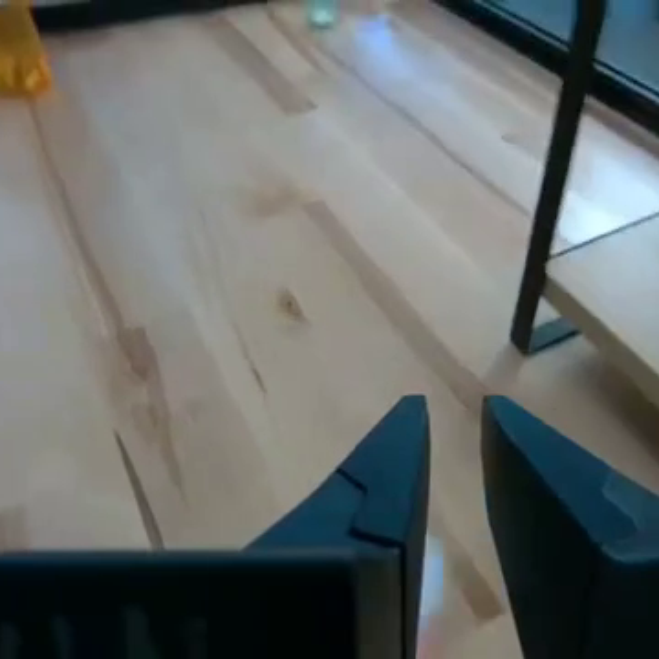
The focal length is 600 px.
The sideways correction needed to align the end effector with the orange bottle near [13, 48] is 26.7 cm to the left.
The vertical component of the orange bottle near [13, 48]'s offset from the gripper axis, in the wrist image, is 9.1 cm up.
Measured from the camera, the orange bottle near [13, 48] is 37.9 cm away.
